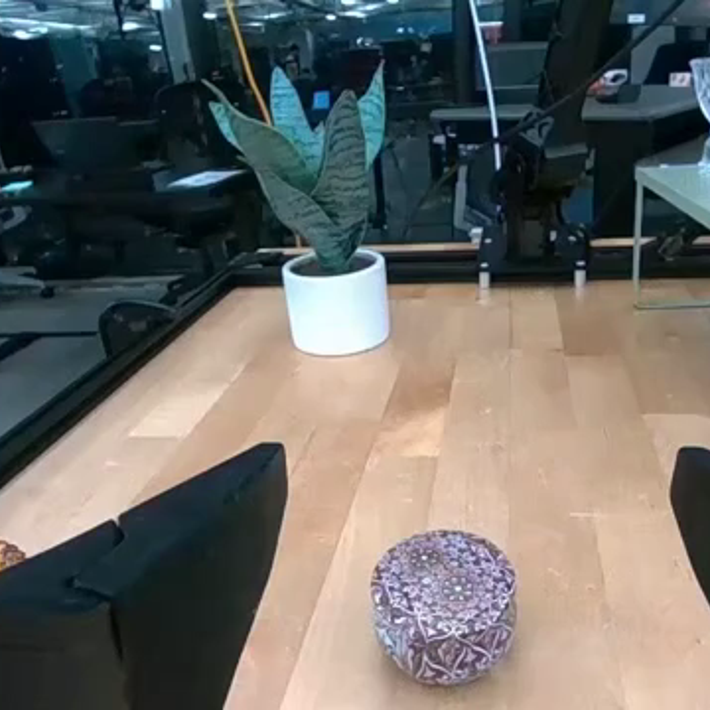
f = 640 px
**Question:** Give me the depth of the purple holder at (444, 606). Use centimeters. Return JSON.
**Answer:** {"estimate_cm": 26.3}

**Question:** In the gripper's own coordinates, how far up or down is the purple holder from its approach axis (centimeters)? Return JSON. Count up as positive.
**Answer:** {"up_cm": -12.9}

